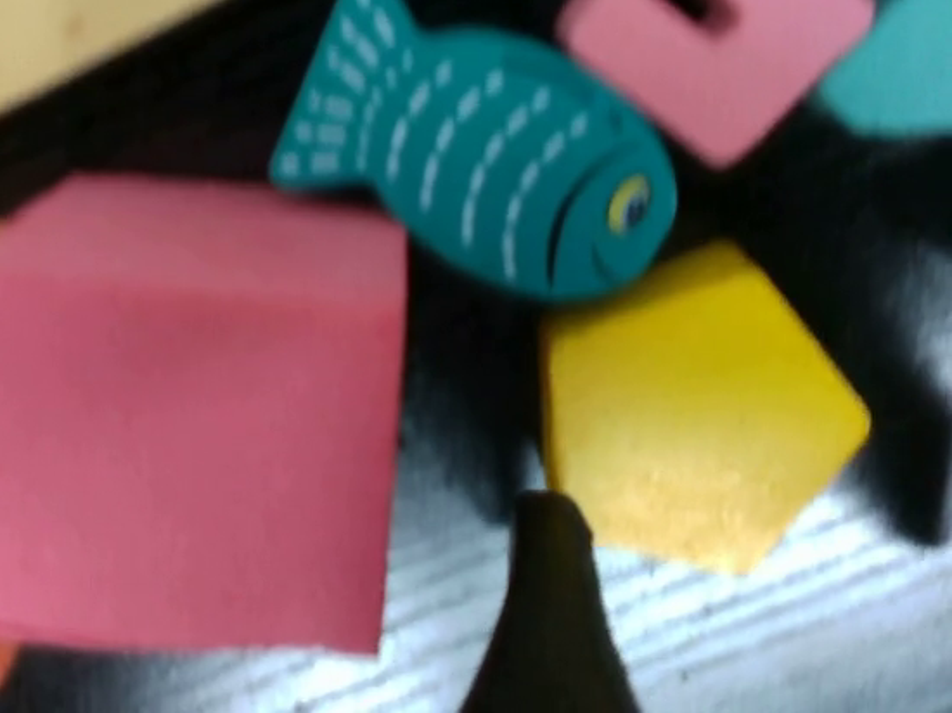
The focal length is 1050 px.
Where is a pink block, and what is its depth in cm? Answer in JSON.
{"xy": [180, 348], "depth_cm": 9.1}
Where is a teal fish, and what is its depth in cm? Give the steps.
Pixel: (514, 167)
Opposite edges: (312, 64), (668, 228)
Span in the image = √((668 − 312)² + (228 − 64)²) = 392 px
Real span ≈ 4.0 cm
Distance from the camera = focal length × real span / span in the image = 1050 × 4.0 / 392 = 10.7 cm
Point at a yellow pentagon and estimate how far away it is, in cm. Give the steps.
Pixel: (700, 417)
Opposite edges: (600, 305), (780, 536)
Span in the image = √((780 − 600)² + (536 − 305)²) = 293 px
Real span ≈ 3.3 cm
Distance from the camera = focal length × real span / span in the image = 1050 × 3.3 / 293 = 11.8 cm
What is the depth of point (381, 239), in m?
0.10
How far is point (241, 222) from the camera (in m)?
0.10
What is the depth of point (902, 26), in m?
0.11
